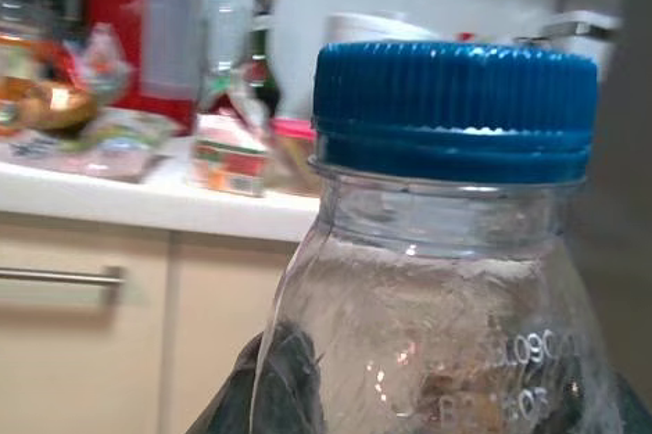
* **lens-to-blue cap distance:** 6.1 centimeters.
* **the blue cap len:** 3.3 centimeters.
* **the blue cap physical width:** 1.5 centimeters.
